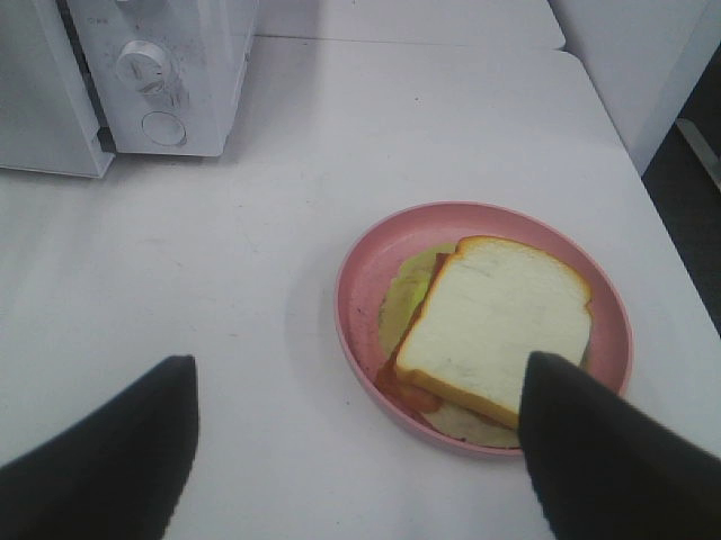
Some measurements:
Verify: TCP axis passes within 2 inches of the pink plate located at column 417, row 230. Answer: no
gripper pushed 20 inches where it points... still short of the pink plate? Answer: no
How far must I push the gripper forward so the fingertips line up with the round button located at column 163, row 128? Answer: Estimated 15.4 inches.
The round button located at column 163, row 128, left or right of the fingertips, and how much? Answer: I'd say 6.3 inches left.
